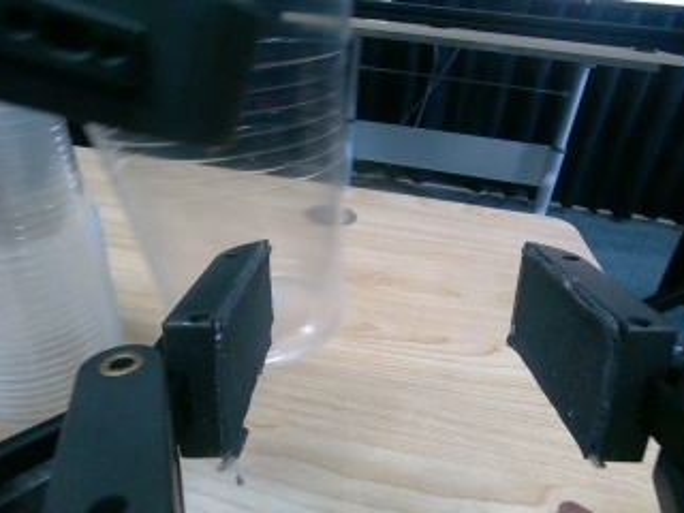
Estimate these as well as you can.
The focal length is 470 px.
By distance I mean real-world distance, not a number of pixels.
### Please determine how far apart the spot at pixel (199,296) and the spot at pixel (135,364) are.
0.6 in

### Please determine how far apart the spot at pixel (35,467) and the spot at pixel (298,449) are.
6.7 in

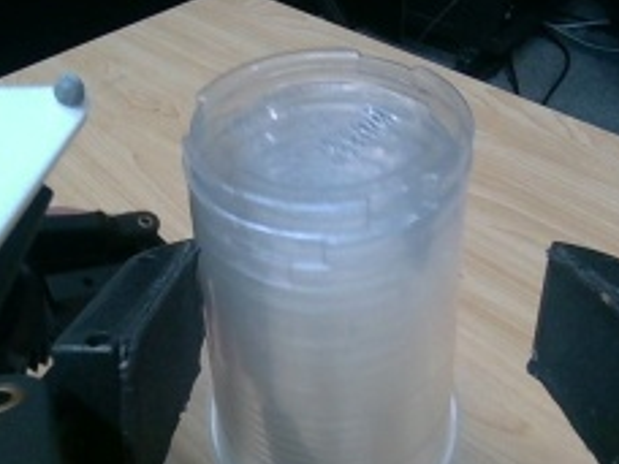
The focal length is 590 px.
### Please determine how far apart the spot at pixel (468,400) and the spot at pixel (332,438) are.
6.6 in

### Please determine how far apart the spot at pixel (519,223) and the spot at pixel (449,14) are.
52.4 in

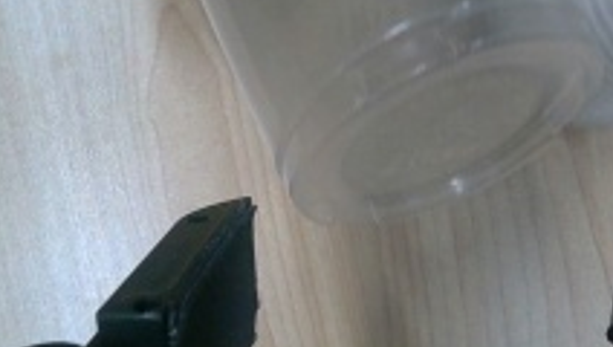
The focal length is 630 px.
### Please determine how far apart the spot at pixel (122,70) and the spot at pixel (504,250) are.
5.3 in

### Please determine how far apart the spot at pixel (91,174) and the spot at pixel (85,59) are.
1.4 in

